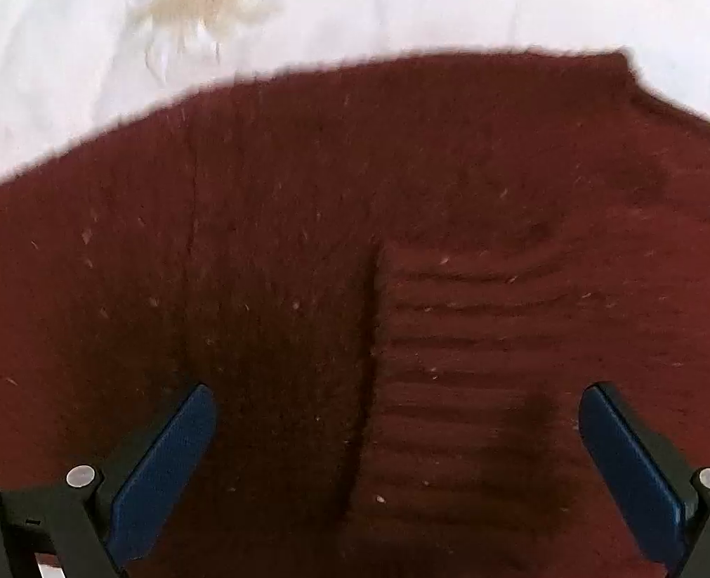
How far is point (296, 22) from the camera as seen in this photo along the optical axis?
0.201 meters

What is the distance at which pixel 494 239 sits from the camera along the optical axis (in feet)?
0.462

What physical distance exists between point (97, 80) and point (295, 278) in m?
0.179

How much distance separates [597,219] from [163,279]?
0.162 metres

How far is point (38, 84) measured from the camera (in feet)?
0.647

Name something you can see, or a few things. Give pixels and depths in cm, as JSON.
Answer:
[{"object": "ribbed cuff", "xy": [462, 382], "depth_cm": 13.3}]

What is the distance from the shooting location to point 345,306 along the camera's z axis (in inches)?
5.62

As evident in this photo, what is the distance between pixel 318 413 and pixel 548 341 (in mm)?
79

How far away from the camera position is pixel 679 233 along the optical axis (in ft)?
0.438

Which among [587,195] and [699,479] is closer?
[699,479]

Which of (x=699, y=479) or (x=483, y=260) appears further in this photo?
(x=483, y=260)

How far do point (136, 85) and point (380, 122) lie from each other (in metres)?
0.145

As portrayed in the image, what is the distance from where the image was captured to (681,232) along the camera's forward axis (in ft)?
0.437

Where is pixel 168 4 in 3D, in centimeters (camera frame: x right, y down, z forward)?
(-11.8, -16.8, 20.3)

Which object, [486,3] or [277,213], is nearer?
[277,213]

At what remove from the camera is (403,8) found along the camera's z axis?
203mm

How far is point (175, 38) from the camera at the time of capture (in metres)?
0.199

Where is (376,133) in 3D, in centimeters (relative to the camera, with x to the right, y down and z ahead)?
(0.7, -5.6, 15.1)
